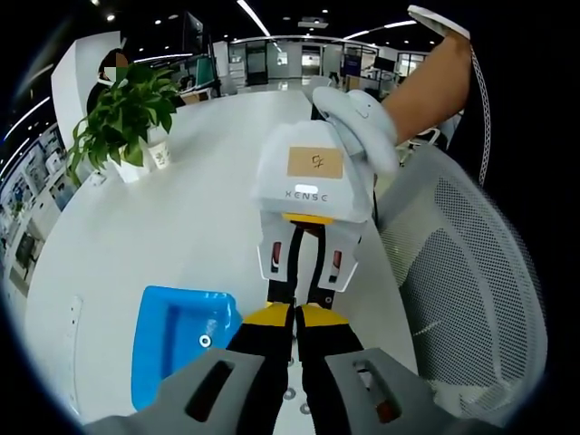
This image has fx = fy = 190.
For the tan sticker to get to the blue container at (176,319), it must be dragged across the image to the left.
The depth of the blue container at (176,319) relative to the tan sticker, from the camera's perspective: farther.
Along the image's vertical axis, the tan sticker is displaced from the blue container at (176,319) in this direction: up.
